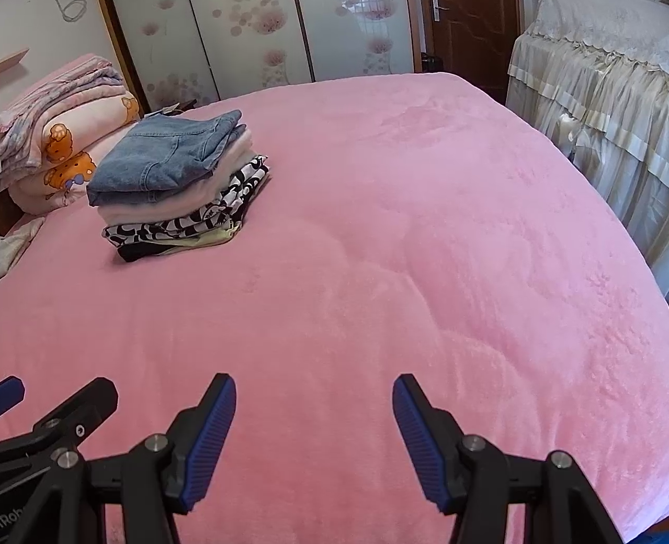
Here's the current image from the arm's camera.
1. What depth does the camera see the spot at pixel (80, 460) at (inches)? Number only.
2
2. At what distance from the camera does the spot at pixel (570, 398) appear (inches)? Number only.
10
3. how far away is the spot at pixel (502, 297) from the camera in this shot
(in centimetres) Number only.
36
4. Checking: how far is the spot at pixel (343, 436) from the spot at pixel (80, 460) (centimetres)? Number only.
26
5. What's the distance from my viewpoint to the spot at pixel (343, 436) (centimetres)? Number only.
28
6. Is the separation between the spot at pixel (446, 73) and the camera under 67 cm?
no
